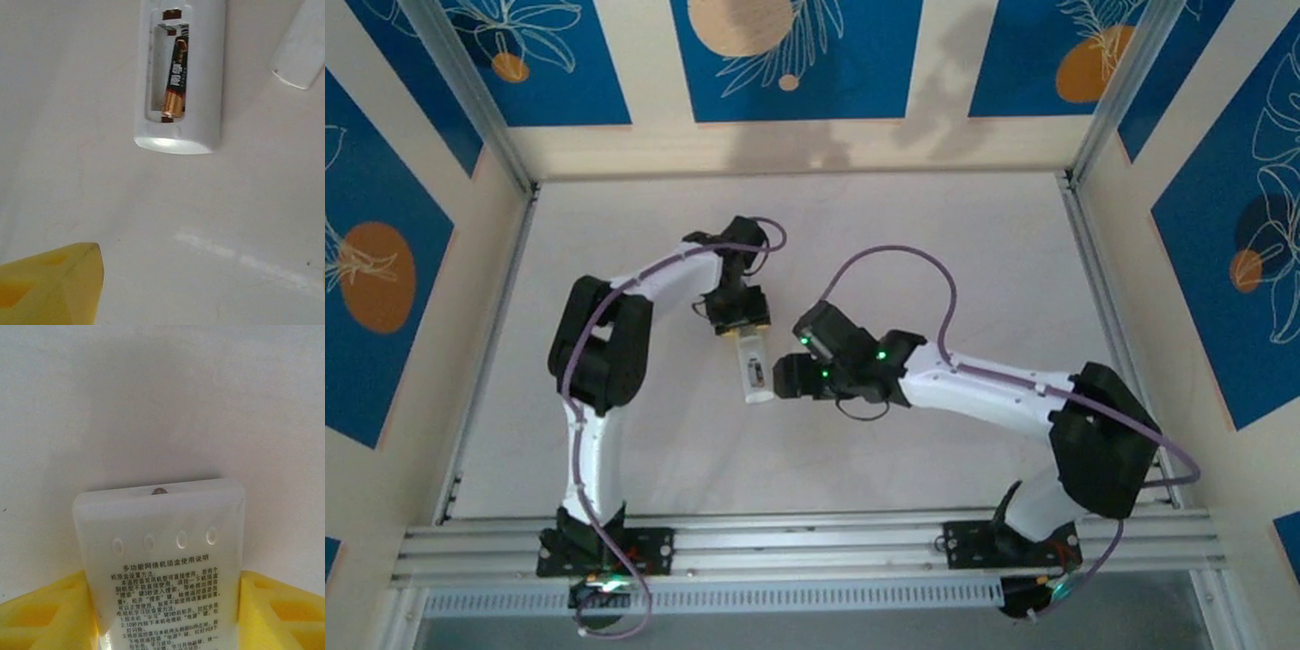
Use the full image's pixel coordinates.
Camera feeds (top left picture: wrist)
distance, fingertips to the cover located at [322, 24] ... 12 centimeters
